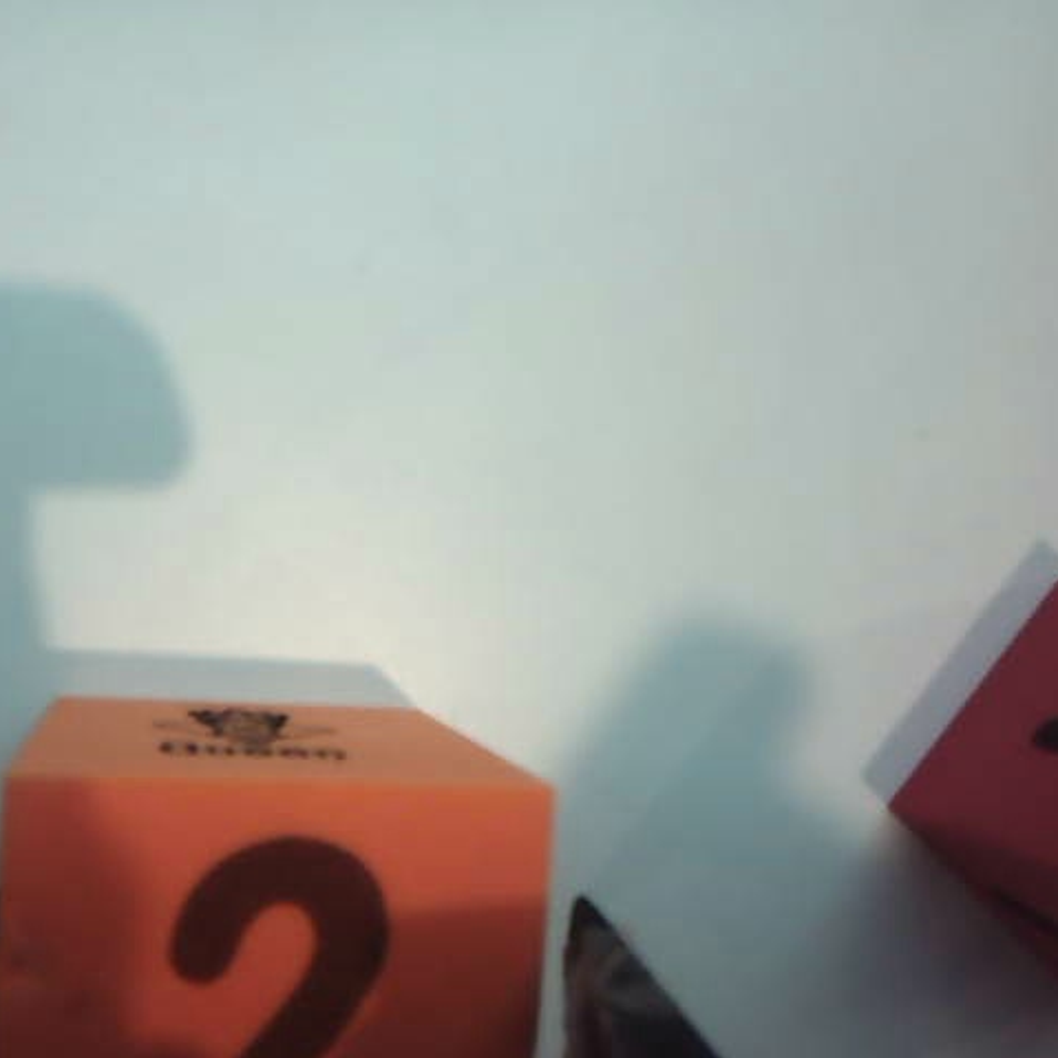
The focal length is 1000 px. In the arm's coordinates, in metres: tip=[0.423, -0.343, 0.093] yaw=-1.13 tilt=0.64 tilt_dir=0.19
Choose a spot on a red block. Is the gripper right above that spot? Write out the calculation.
Red block: at (986, 796)
Going straight down, the gripper lands at: (285, 934)
Offset right in the picture ≈ 0.105 m
Offset up in the picture ≈ 0.008 m
Picture right, in the arm's axes = (cos(yaw), sin(yaw)) = (cos(-1.13), sin(-1.13)) = (0.427, -0.904)
Picture up, in the arm's axes = (-sin(yaw), cos(yaw)) = (0.904, 0.427)
Move = offset right × picture right + offset up × picture up = 0.105 × (0.427, -0.904) + 0.008 × (0.904, 0.427) = (0.052, -0.092) m
Target = tip + move = (0.423, -0.343) + (0.052, -0.092) = (0.475, -0.435) m
Distance to move = √(0.052² + (-0.092)²) = 0.106 m
Lined up (within 0.02 m)? 0.106 ≥ 0.02, so no
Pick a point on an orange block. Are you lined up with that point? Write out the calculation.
Orange block: at (239, 882)
Going straight down, the gripper lands at: (285, 934)
Offset right in the picture ≈ -0.006 m
Offset up in the picture ≈ 0.007 m
Picture right, in the arm's axes = (cos(yaw), sin(yaw)) = (cos(-1.13), sin(-1.13)) = (0.427, -0.904)
Picture up, in the arm's axes = (-sin(yaw), cos(yaw)) = (0.904, 0.427)
Move = offset right × picture right + offset up × picture up = -0.006 × (0.427, -0.904) + 0.007 × (0.904, 0.427) = (0.004, 0.008) m
Target = tip + move = (0.423, -0.343) + (0.004, 0.008) = (0.427, -0.335) m
Distance to move = √(0.004² + 0.008²) = 0.009 m
Lined up (within 0.02 m)? 0.009 < 0.02, so yes
